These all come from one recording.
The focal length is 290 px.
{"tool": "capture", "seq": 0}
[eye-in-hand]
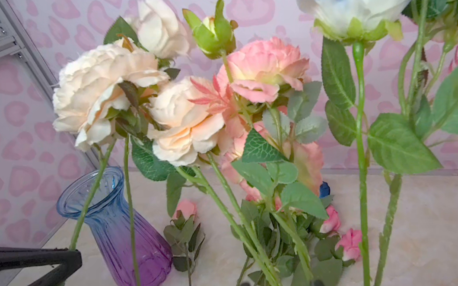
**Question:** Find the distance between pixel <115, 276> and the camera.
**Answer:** 0.567 meters

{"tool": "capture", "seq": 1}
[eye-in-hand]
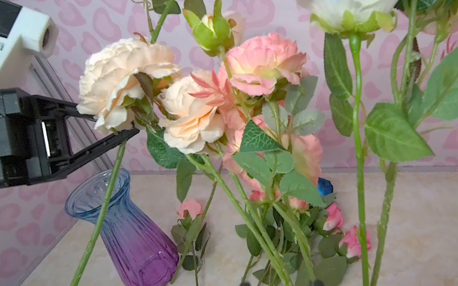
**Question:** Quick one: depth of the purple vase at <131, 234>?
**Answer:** 0.536 meters

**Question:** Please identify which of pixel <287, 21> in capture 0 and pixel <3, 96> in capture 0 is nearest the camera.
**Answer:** Pixel <287, 21> in capture 0

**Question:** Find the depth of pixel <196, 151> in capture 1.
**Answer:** 0.232 meters

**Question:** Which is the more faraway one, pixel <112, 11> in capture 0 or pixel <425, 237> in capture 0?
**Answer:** Pixel <112, 11> in capture 0

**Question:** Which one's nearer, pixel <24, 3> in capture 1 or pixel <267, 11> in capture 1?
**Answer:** Pixel <267, 11> in capture 1

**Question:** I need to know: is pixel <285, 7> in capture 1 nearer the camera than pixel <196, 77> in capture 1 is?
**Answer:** No

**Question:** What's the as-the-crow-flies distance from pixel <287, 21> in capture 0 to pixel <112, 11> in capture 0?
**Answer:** 0.396 meters

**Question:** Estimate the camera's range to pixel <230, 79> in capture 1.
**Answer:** 0.200 meters

